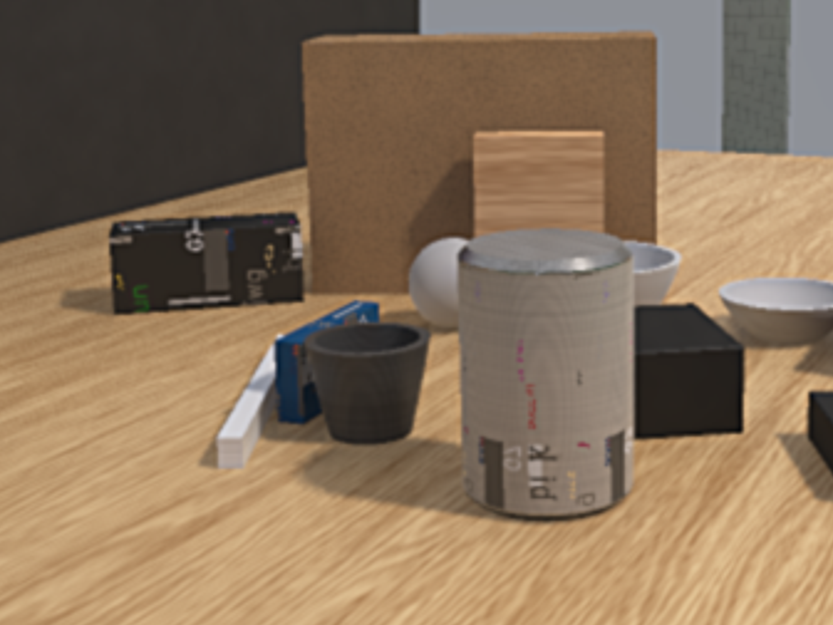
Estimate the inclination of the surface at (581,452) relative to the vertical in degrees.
0°
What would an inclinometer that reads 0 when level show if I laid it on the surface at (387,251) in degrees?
90°
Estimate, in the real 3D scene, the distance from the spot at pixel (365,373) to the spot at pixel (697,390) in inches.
6.3 inches
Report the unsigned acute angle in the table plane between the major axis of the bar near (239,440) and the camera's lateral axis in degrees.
87°
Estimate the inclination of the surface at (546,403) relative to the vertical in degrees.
0°
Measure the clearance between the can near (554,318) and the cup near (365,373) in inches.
2.0 inches
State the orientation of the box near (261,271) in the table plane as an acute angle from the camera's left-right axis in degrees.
9°
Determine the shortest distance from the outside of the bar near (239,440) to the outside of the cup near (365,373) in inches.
1.2 inches
